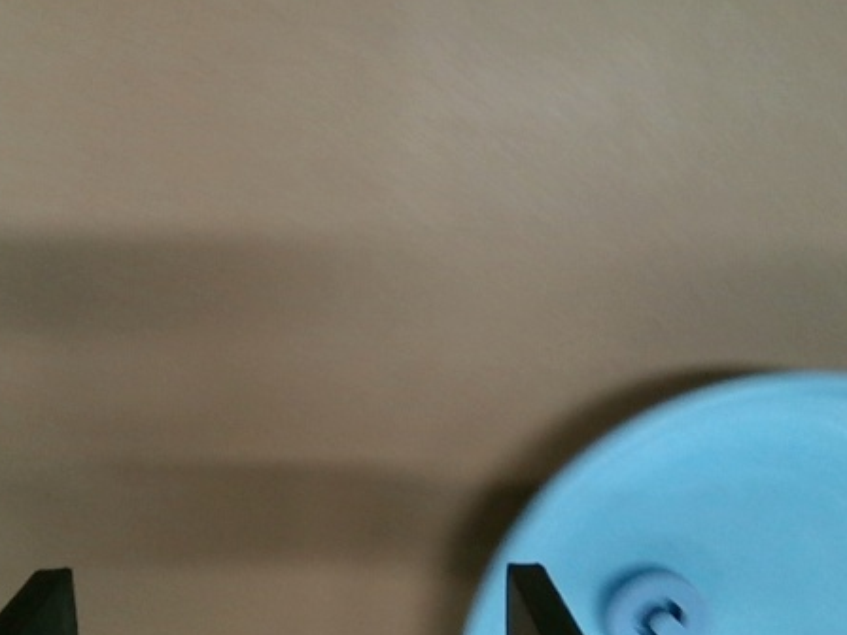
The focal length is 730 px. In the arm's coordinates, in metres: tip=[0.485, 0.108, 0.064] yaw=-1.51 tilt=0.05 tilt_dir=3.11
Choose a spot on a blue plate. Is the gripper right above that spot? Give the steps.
Blue plate: pixel (743, 537)
Where the gripper would land: (304, 464)
Gap right in the image ≈ 0.145 m
Gap up in the image ≈ -0.027 m
Image right, in the arm's axes = (cos(yaw), sin(yaw)) = (cos(-1.51), sin(-1.51)) = (0.061, -0.998)
Image up, in the arm's axes = (-sin(yaw), cos(yaw)) = (0.998, 0.061)
Move = gap right * image right + gap up * image up = 0.145 * (0.061, -0.998) + (-0.027) * (0.998, 0.061) = (-0.018, -0.146) m
Target = tip + move = (0.485, 0.108) + (-0.018, -0.146) = (0.467, -0.038) m
Distance to move = sqrt((-0.018)^2 + (-0.146)^2) = 0.147 m
Lined up (within 0.02 m)? 0.147 >= 0.02, so no
